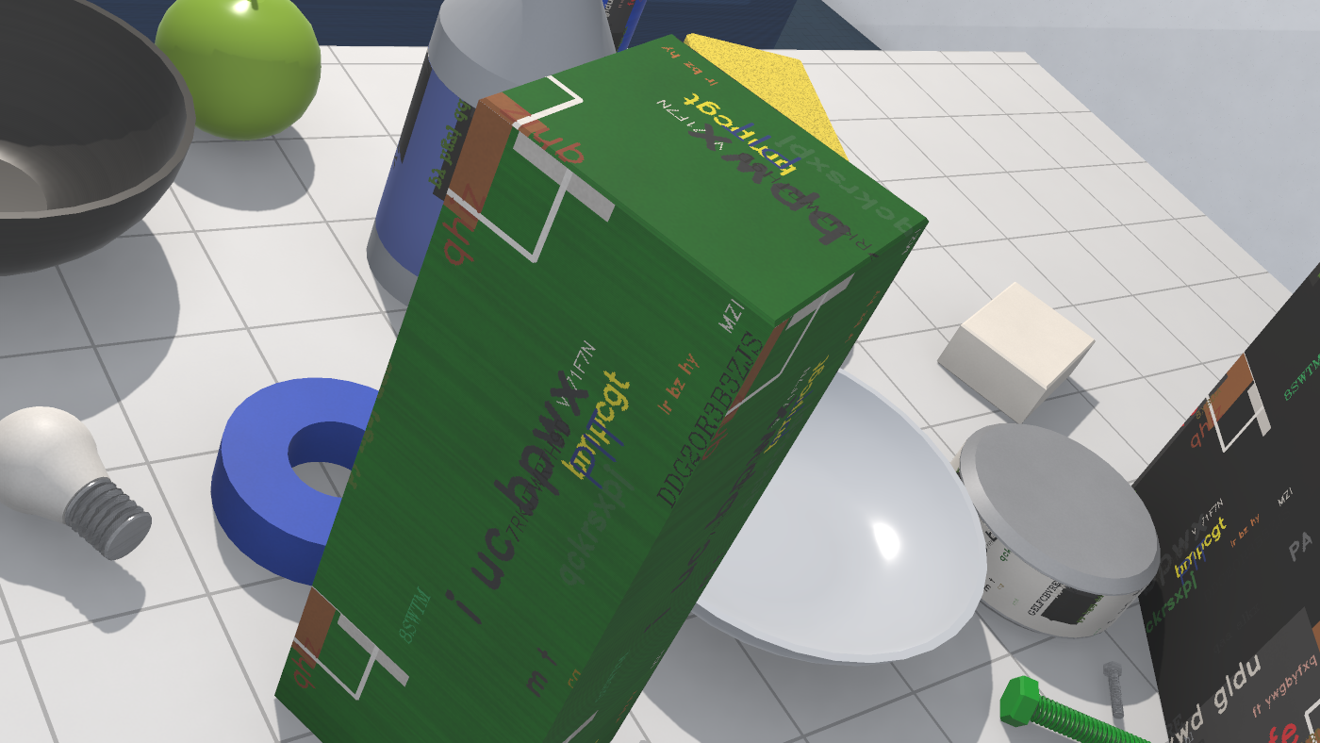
Query: Find the real distance, not the image one, between the box seen at [585, 401] and the bolt seen at [1114, 687].
Result: Around 0.314 meters, point to point.
Query: how far away is the box seen at [585, 401] from the camera in this shot
Result: 0.291 meters or so.
Query: Is the block seen at [1015, 352] further back in the scene than the bulb seen at [66, 480]? Answer yes or no.
Result: Yes
